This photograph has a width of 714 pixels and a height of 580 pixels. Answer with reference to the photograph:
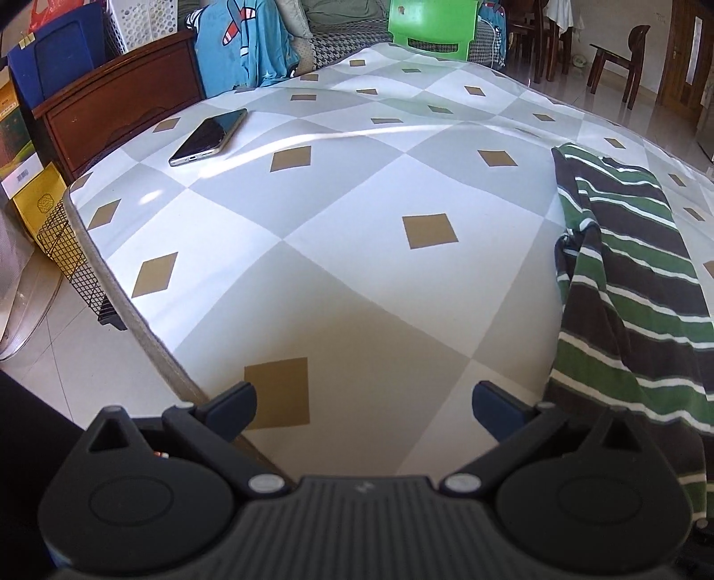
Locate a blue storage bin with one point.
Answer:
(54, 61)

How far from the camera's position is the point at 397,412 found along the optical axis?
19.7 cm

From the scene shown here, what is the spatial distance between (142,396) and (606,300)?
0.666 m

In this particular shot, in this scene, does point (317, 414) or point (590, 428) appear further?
point (317, 414)

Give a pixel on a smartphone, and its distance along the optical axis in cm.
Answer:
(209, 135), 38.9 cm

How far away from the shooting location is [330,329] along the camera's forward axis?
0.757 feet

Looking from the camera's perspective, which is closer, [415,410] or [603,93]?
[415,410]

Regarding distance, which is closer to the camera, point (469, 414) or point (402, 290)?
point (469, 414)

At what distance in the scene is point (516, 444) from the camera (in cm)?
7.2

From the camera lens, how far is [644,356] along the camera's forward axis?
18.6 cm

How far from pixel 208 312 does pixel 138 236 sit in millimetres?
158

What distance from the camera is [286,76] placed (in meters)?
0.645

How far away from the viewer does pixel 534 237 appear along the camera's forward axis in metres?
0.284

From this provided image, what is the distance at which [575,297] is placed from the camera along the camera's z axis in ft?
0.675

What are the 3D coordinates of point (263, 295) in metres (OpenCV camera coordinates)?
(-0.077, -0.010, 0.246)

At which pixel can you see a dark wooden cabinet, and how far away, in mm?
[110, 119], 574 mm

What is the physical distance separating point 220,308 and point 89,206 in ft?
1.081

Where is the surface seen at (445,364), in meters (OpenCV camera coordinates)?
(0.053, 0.037, 0.214)

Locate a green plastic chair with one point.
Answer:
(435,25)

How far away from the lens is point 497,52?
1.424m

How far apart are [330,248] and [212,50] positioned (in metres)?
0.819

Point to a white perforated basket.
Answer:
(137, 23)
